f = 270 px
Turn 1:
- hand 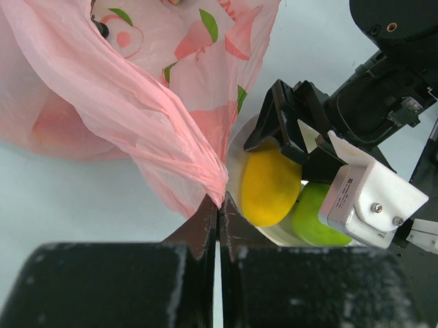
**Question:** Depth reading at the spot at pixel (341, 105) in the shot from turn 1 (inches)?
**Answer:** Roughly 8.2 in.

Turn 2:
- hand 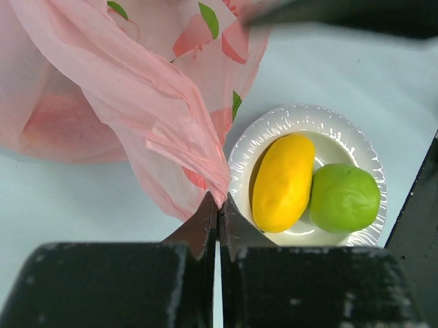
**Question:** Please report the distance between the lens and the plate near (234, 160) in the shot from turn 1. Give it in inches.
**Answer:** Approximately 12.0 in.

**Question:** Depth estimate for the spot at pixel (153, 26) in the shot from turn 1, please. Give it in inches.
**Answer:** I'd say 13.5 in.

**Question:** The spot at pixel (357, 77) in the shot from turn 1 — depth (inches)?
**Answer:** The spot at pixel (357, 77) in the shot from turn 1 sits about 8.0 in away.

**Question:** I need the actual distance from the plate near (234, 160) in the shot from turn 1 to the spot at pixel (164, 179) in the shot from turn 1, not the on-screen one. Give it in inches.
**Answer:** I'd say 6.7 in.

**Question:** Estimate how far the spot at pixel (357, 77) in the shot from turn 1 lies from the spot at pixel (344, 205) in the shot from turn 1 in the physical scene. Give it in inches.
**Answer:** Around 4.1 in.

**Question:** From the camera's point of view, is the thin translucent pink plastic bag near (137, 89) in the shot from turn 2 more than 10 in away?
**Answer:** no

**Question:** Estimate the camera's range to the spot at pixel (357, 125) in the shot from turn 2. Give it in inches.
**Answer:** Close to 14.5 in.

